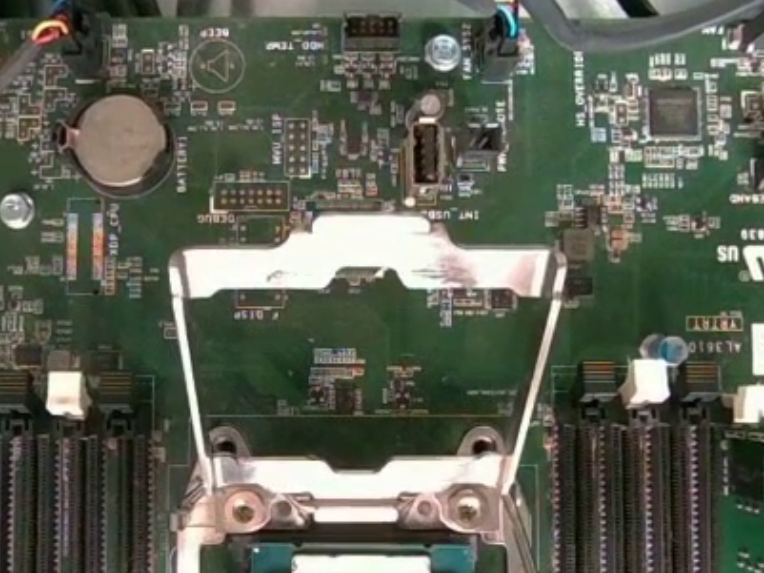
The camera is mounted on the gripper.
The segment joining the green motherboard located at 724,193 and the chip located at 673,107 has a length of 2.2 cm.
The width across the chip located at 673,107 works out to 1.1 cm.
